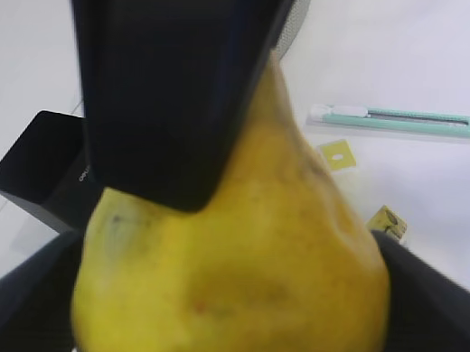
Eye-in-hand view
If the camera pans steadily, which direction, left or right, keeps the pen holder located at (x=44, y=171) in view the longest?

left

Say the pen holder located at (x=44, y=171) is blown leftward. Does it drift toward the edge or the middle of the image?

the edge

